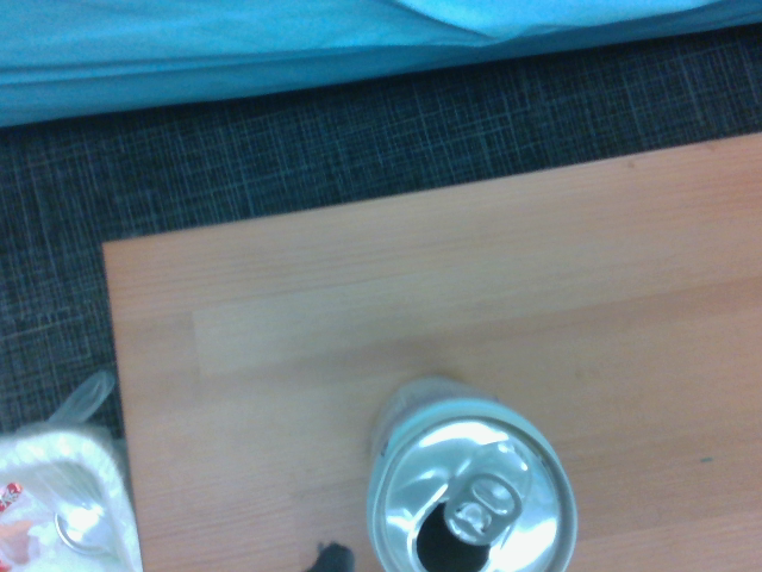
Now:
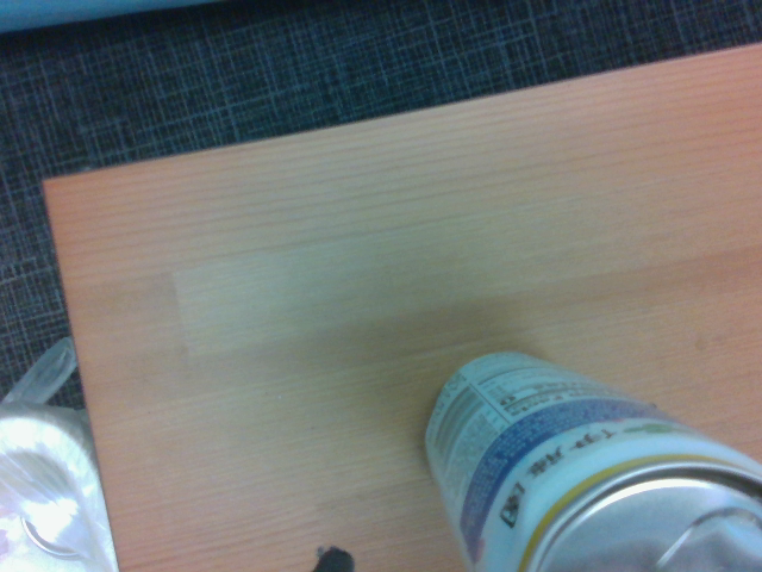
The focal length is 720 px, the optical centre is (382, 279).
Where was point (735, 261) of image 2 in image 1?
[606, 315]
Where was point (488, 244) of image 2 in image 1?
[423, 298]
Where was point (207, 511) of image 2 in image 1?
[209, 494]
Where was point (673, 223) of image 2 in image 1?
[559, 286]
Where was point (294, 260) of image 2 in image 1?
[280, 306]
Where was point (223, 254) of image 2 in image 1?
[228, 301]
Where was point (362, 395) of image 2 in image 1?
[327, 408]
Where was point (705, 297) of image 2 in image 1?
[584, 341]
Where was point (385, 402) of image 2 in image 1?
[344, 414]
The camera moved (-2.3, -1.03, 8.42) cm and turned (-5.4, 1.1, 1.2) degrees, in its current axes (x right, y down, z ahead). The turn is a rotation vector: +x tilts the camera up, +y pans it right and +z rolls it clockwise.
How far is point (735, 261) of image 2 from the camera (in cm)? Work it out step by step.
Same point in image 1: (606, 315)
Lens distortion: small
Corrected for the turn = (606, 315) rotated by (5.4, -1.1, -1.2) degrees = (591, 243)
Shift in x = 591 - 735 = -144 px
Pixels from centre = 591 - 382 = 209 px
Depth = (focal length * move right - pixels from centre * move ahead) / shift = (720 * (-2.3) - 209 * 8.42) / (-144) = (-1656 - 1759.78) / (-144) = -3415.78 / (-144) = 23.7 cm
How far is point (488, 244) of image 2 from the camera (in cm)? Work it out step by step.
Same point in image 1: (423, 298)
Lens distortion: small
Corrected for the turn = (423, 298) rotated by (5.4, -1.1, -1.2) degrees = (409, 229)
Shift in x = 409 - 488 = -79 px
Pixels from centre = 409 - 382 = 27 px
Depth = (focal length * move right - pixels from centre * move ahead) / shift = (720 * (-2.3) - 27 * 8.42) / (-79) = (-1656 - 227.34) / (-79) = -1883.34 / (-79) = 23.8 cm
